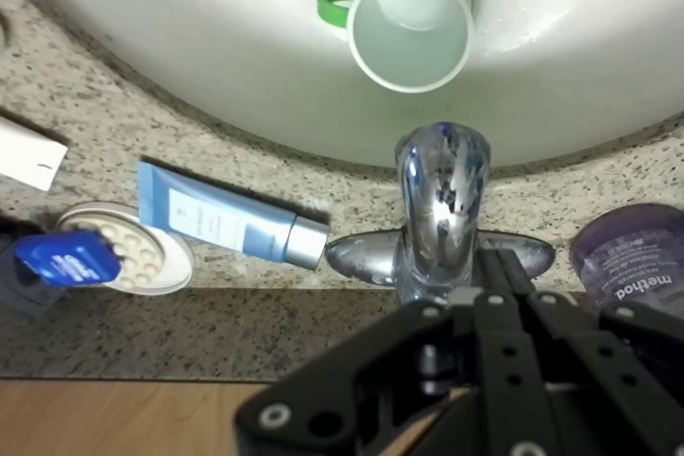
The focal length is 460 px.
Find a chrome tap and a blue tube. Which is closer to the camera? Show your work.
Chrome tap: pixel (443, 190), depth ≈ 20.0 cm
Blue tube: pixel (221, 213), depth ≈ 28.6 cm
Comparison: 20.0 < 28.6
Closer: chrome tap
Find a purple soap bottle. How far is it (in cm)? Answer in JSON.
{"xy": [643, 260], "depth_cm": 27.3}
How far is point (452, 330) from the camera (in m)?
0.121
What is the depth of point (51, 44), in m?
0.232
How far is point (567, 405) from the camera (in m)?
0.091
